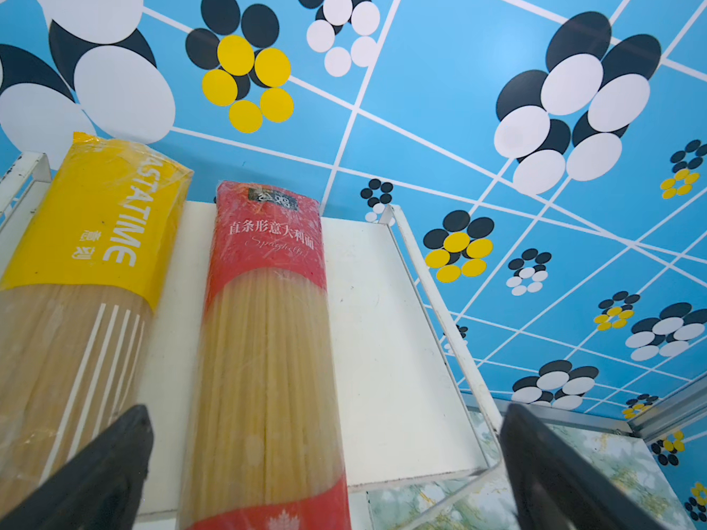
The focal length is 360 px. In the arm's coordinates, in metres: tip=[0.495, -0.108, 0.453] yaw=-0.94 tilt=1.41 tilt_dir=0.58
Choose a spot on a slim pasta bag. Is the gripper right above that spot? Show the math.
Slim pasta bag: at (42, 385)
Where the gripper would land: (270, 509)
Gap right in the image ≈ -0.093 m
Gap up in the image ≈ 0.031 m
Image right, in the arm's axes = (cos(yaw), sin(yaw)) = (cos(-0.94), sin(-0.94)) = (0.590, -0.808)
Image up, in the arm's axes = (-sin(yaw), cos(yaw)) = (0.808, 0.590)
Move = gap right × image right + gap up × image up = -0.093 × (0.590, -0.808) + 0.031 × (0.808, 0.590) = (-0.030, 0.093) m
Goal = tip + move = (0.495, -0.108) + (-0.030, 0.093) = (0.465, -0.015) m
Length of the move = √((-0.030)² + 0.093²) = 0.098 m
Lined up (within 0.02 m)? 0.098 ≥ 0.02, so no
